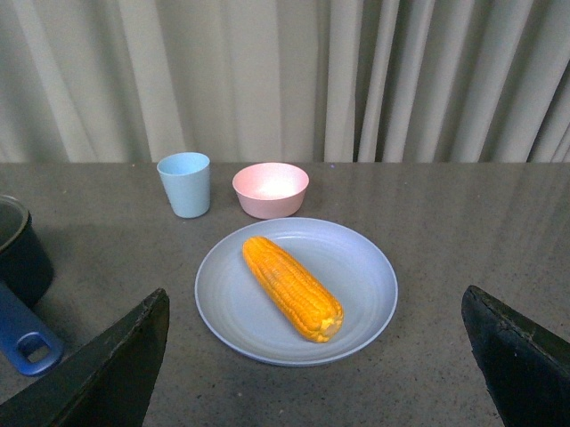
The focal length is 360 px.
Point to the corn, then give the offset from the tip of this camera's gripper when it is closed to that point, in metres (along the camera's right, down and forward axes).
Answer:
(293, 286), offset (0.001, 0.049, 0.265)

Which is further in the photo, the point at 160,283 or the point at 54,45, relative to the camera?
the point at 54,45

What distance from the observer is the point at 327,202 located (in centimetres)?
59.8

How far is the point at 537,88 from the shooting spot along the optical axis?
2.043 feet

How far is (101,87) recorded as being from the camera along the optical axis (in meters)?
0.654

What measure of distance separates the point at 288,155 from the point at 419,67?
0.291 m

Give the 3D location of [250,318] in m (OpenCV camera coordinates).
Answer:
(-0.037, 0.110, 0.384)

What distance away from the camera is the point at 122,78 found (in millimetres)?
669

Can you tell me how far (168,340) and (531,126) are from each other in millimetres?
722

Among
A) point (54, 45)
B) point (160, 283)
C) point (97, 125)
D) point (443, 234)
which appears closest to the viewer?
point (160, 283)

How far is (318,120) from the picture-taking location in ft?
2.323

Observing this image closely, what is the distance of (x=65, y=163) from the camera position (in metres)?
0.734

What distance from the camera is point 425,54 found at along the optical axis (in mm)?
616

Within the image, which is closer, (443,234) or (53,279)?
(53,279)

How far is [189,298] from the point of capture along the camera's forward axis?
41.7 cm

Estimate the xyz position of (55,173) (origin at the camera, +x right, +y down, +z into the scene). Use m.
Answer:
(-0.453, -0.088, 0.694)

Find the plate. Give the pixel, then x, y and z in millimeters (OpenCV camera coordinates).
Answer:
(365,268), at (99, 63, 439)

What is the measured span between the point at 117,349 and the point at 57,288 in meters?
0.438
